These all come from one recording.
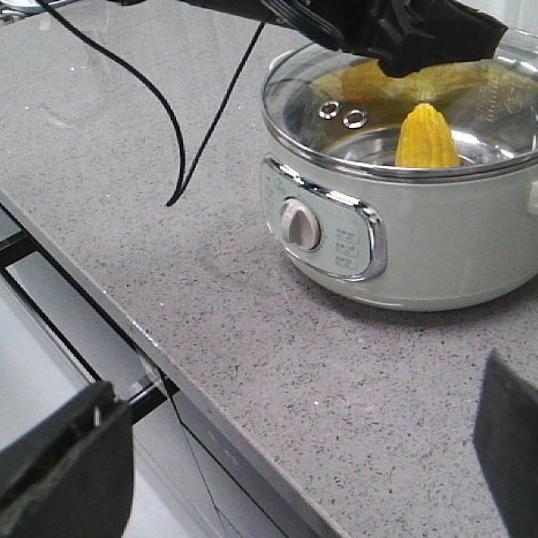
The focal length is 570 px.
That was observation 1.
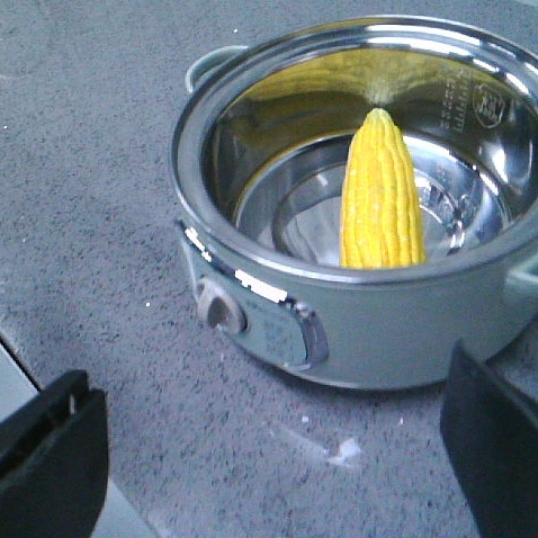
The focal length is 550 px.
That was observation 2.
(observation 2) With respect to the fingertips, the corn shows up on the right side of the frame.
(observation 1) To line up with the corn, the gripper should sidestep right.
